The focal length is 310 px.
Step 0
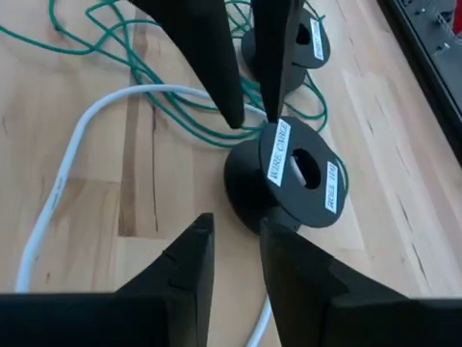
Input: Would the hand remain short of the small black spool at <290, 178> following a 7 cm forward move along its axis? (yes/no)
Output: No
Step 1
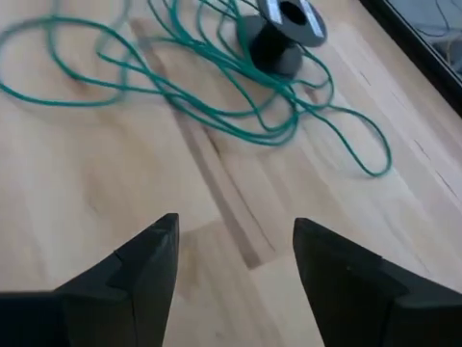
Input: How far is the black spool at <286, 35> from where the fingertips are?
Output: 17.3 cm
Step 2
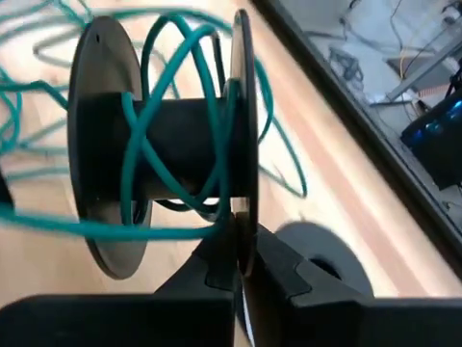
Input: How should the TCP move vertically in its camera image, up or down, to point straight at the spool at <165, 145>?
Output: Up
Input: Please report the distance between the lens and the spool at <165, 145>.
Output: 8.4 cm
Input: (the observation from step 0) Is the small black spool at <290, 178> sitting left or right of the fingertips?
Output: Right
